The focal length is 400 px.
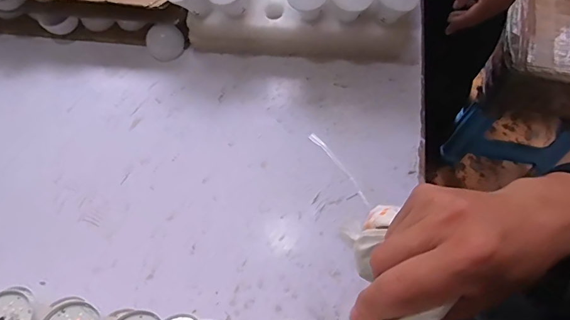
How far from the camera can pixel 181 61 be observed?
2.364 feet

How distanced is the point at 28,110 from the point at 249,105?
0.380 metres

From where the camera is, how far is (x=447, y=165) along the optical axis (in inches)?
52.89

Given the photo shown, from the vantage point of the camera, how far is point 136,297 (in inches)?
22.29

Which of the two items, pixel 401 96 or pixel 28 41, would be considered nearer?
pixel 401 96

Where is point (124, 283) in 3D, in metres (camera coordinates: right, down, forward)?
(-0.230, 0.178, 0.577)

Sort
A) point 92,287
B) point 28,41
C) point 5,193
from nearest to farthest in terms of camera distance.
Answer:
1. point 92,287
2. point 5,193
3. point 28,41

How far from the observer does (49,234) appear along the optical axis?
61.8 cm

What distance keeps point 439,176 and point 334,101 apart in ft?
2.687

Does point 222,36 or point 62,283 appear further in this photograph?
point 222,36

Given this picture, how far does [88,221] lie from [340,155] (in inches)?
15.96

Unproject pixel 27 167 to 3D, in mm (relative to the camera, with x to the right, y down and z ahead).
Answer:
(-419, 12, 664)

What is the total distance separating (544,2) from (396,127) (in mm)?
645

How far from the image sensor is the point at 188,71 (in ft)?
2.330

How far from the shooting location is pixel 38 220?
2.065 feet

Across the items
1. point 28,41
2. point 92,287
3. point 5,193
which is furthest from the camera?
point 28,41

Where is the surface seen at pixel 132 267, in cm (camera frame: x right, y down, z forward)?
(-22.2, 15.8, 58.8)

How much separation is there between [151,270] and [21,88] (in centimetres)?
41.5

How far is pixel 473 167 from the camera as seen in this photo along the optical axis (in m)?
1.357

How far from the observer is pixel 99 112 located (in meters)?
0.689

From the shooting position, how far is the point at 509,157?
121.6 cm

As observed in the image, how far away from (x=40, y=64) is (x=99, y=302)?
1.462 feet

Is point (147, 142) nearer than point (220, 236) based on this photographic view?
No
